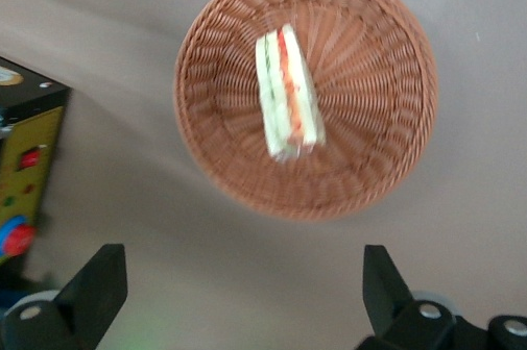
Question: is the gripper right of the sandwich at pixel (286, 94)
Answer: nope

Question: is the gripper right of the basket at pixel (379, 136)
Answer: nope

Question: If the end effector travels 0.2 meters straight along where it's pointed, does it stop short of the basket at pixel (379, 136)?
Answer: yep

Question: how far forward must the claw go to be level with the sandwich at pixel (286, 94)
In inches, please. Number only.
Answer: 10.2

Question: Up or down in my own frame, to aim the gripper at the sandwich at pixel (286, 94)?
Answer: up

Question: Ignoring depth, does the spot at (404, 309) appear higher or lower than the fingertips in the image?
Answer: lower

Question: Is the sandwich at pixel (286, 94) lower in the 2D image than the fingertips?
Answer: nope

